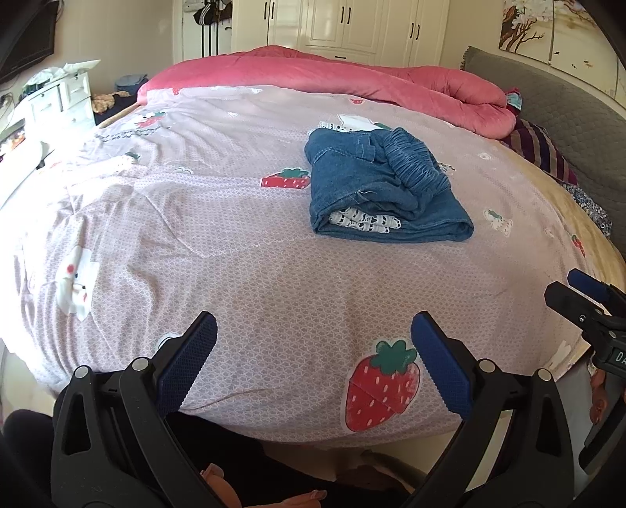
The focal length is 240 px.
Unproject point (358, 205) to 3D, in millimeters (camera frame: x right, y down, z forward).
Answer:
(39, -37, 202)

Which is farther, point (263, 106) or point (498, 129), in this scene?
point (498, 129)

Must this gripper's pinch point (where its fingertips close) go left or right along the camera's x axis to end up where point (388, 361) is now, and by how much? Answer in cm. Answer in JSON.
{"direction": "right", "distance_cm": 5.5}

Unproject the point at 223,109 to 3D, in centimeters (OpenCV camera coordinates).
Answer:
(-21.1, -33.4, 47.7)

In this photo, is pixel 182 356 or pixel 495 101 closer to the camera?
pixel 182 356

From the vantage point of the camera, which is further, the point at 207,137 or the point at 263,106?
the point at 263,106

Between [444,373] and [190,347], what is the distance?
0.317ft

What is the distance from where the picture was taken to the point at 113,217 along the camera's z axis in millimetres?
208

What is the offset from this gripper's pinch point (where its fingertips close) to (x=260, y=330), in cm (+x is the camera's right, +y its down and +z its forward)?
(-3.6, 2.1, 2.8)

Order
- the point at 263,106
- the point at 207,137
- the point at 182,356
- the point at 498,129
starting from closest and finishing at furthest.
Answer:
the point at 182,356, the point at 207,137, the point at 263,106, the point at 498,129

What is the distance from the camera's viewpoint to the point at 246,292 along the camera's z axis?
176 millimetres

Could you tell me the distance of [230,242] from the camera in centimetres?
21.0

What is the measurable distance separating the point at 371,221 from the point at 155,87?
963 millimetres

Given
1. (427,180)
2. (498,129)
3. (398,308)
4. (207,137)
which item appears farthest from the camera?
(498,129)

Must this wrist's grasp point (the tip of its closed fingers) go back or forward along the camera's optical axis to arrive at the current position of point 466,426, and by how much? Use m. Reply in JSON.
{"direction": "back", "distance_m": 0.091}

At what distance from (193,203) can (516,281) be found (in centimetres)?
37.5

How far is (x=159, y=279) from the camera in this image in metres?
0.17

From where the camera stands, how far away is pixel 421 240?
0.23 metres

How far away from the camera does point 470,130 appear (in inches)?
28.32

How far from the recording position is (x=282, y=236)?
21.9cm

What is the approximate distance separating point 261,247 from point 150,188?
0.19 metres

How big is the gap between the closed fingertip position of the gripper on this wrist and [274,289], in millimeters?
57

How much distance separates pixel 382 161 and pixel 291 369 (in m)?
0.22

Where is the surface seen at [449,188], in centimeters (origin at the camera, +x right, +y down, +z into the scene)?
(16.2, -7.2, 24.6)

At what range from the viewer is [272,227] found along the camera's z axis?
22.6 cm

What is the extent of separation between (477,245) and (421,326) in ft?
0.62

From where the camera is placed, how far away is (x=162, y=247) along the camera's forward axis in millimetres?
194
